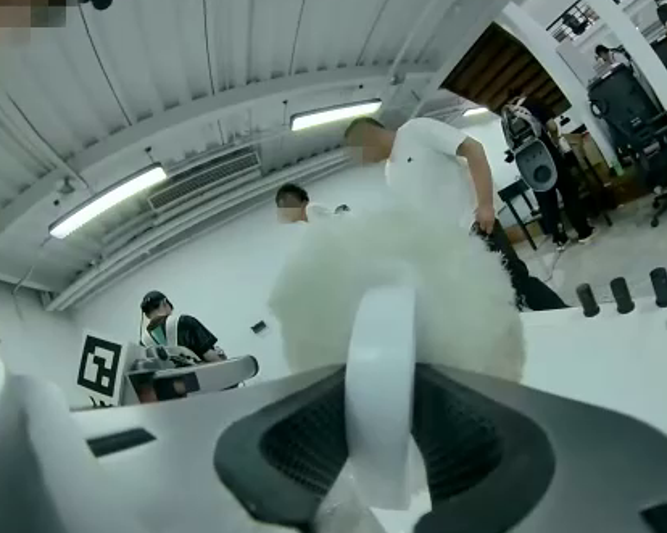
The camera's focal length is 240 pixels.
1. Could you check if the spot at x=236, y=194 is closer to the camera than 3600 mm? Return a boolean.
True
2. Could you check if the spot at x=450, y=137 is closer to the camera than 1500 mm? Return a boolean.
True
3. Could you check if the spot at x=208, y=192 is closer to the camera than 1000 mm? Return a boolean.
False
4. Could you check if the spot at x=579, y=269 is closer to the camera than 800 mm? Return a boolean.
False
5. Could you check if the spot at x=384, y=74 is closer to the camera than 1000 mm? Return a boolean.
False
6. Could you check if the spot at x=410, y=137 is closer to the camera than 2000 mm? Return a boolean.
True
